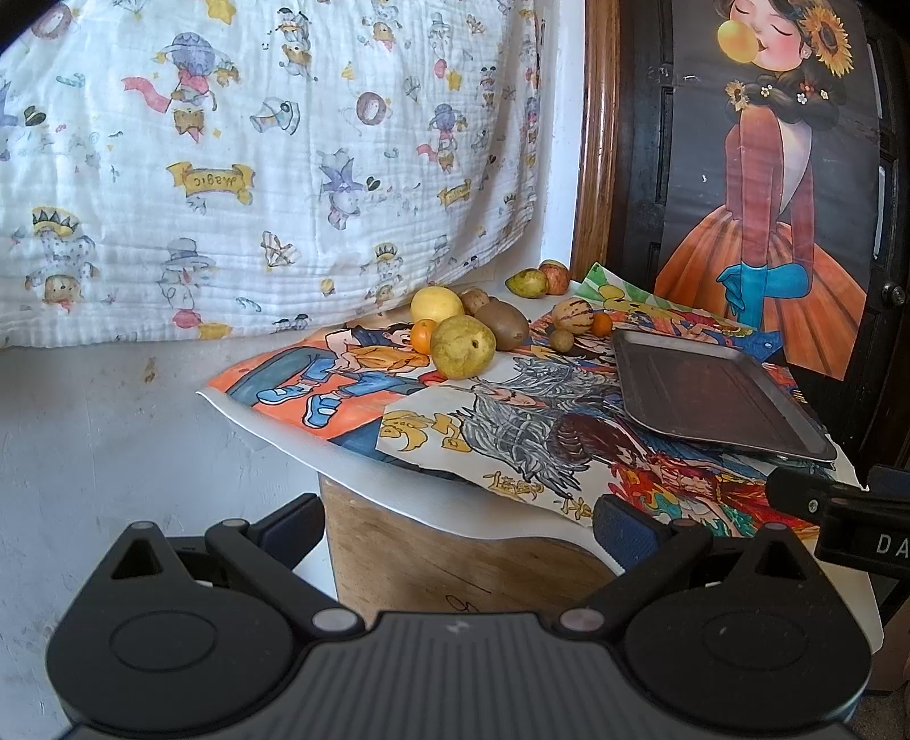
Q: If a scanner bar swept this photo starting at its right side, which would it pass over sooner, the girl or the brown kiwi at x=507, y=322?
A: The girl
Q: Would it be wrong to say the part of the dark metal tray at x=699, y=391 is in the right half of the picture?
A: No
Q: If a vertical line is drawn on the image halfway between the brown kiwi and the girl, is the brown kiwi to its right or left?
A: Left
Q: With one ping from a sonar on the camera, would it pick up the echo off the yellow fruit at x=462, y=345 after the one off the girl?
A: No
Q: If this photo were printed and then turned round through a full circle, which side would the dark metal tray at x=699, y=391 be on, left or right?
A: Right
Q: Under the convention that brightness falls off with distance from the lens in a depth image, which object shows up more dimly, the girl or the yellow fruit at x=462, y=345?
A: The girl
